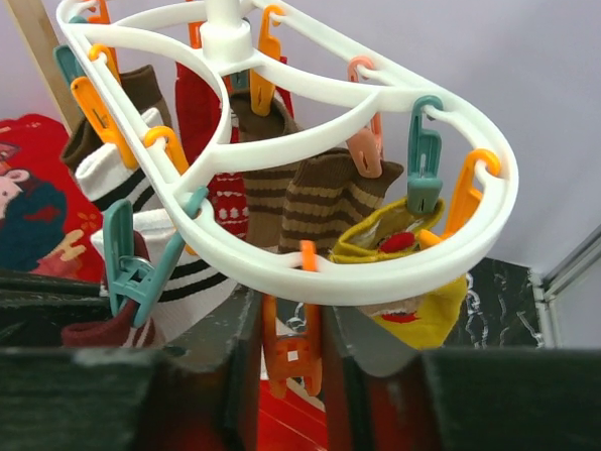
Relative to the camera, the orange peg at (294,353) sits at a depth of 12.0 cm.
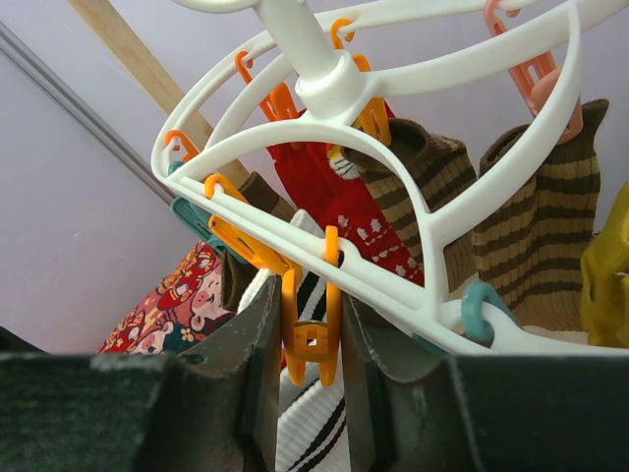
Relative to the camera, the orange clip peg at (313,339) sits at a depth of 12.7 cm.
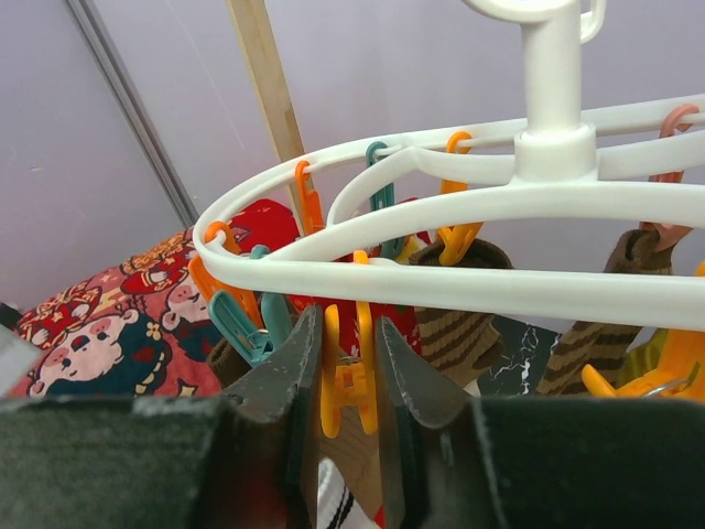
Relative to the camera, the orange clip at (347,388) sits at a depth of 14.0 cm.
